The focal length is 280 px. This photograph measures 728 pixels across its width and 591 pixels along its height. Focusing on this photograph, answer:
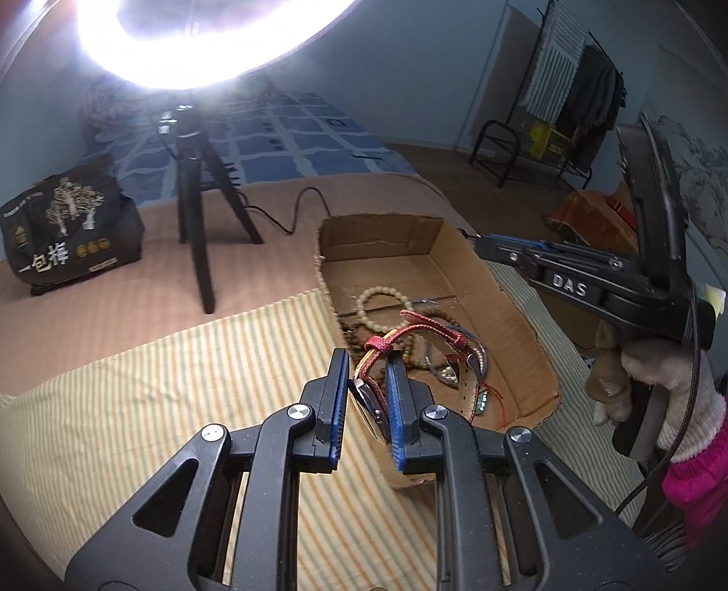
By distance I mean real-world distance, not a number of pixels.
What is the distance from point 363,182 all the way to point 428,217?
0.211 meters

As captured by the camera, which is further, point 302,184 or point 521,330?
point 302,184

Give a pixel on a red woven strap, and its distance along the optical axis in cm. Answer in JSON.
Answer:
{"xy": [378, 345], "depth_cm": 11.7}

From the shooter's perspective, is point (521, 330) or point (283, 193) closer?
point (521, 330)

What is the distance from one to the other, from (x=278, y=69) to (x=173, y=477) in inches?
41.82

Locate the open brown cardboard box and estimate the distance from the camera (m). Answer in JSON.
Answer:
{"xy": [520, 321], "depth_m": 0.249}

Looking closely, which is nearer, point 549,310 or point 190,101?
point 190,101

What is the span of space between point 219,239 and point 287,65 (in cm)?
80.7

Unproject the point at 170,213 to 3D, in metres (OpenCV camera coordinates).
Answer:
(-0.298, -0.113, 0.346)

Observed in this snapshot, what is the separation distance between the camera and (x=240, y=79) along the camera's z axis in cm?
67.4

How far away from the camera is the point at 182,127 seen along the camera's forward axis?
0.574 feet

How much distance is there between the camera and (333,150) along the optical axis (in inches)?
24.36

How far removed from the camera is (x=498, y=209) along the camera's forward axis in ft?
4.352

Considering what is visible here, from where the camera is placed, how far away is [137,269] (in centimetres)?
26.9

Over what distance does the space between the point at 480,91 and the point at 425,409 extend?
2.177m

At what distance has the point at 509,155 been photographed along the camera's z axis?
6.641 ft

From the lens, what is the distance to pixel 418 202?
0.484 meters

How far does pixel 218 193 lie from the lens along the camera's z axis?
1.299 feet

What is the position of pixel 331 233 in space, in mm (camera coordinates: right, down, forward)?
(-36, -59, 305)

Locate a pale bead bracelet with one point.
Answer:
(382,307)
